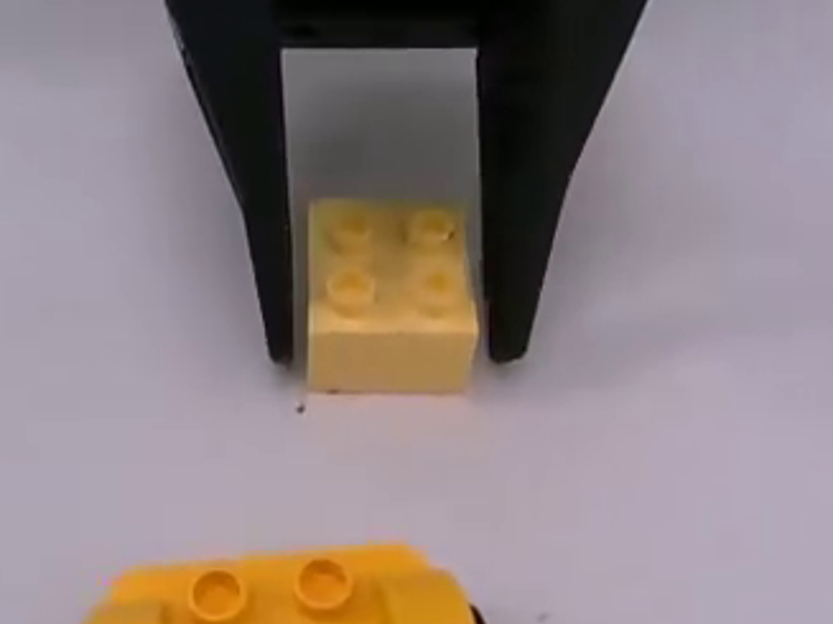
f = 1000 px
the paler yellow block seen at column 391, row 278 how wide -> 0.031m.
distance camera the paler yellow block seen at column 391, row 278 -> 0.193m.
